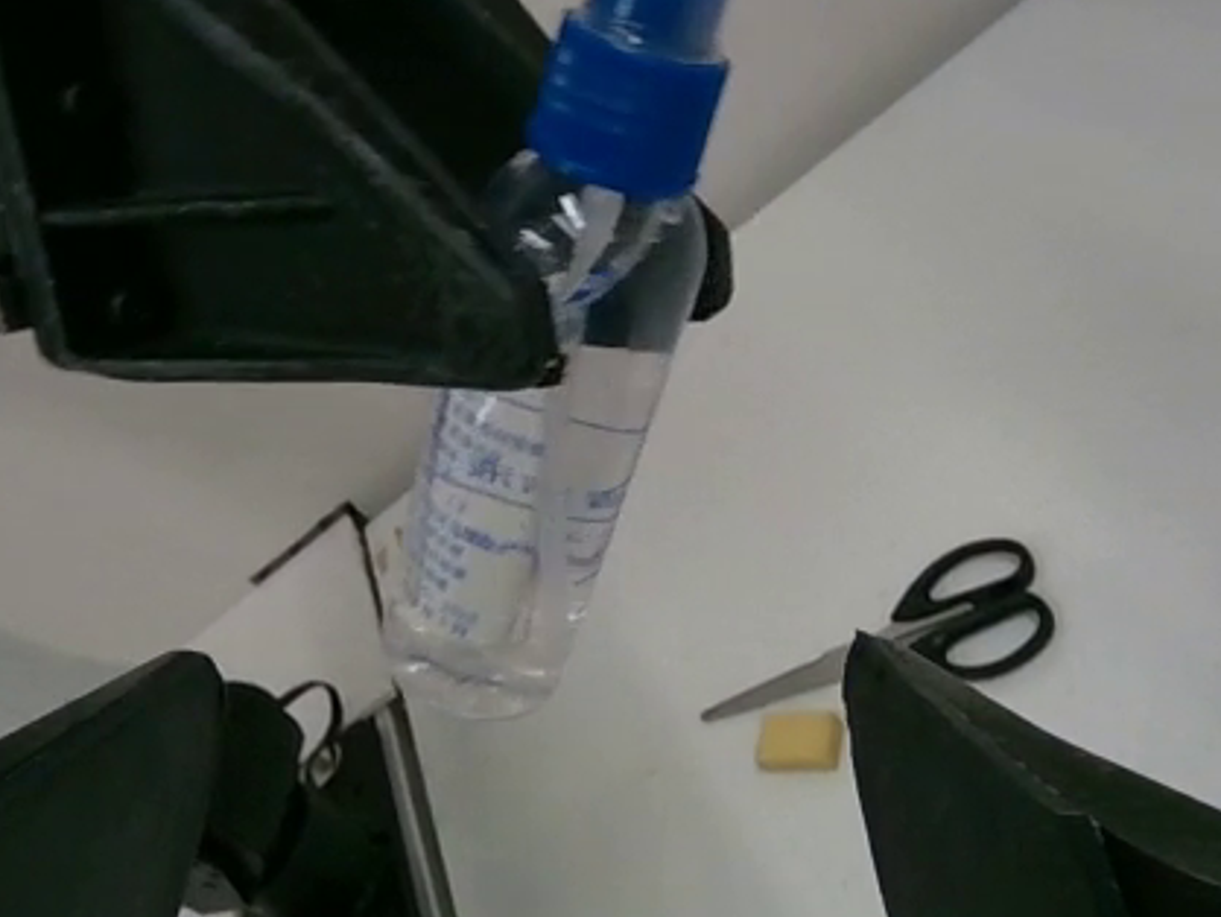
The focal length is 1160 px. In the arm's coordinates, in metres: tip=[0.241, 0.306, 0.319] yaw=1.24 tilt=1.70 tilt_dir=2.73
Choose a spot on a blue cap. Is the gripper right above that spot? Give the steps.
Blue cap: pixel (635, 74)
Where the gripper would land: below the image
Offset right in the image ≈ 0.044 m
Offset up in the image ≈ 0.034 m
Image right, in the arm's axes = (cos(yaw), sin(yaw)) = (cos(1.24), sin(1.24)) = (0.325, 0.946)
Image up, in the arm's axes = (-sin(yaw), cos(yaw)) = (-0.946, 0.325)
Move = offset right · image right + offset up · image up = 0.044 · (0.325, 0.946) + 0.034 · (-0.946, 0.325) = (-0.018, 0.053) m
Target = tip + move = (0.241, 0.306) + (-0.018, 0.053) = (0.223, 0.359) m
Length of the move = √((-0.018)² + 0.053²) = 0.056 m
Lined up (within 0.02 m)? 0.056 ≥ 0.02, so no
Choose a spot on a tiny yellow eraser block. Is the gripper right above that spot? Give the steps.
Tiny yellow eraser block: pixel (795, 737)
Where the gripper would land: below the image
Offset right in the image ≈ -0.064 m
Offset up in the image ≈ 0.198 m
Image right, in the arm's axes = (cos(yaw), sin(yaw)) = (cos(1.24), sin(1.24)) = (0.325, 0.946)
Image up, in the arm's axes = (-sin(yaw), cos(yaw)) = (-0.946, 0.325)
Move = offset right · image right + offset up · image up = -0.064 · (0.325, 0.946) + 0.198 · (-0.946, 0.325) = (-0.208, 0.004) m
Target = tip + move = (0.241, 0.306) + (-0.208, 0.004) = (0.033, 0.310) m
Length of the move = √((-0.208)² + 0.004²) = 0.208 m
Lined up (within 0.02 m)? 0.208 ≥ 0.02, so no
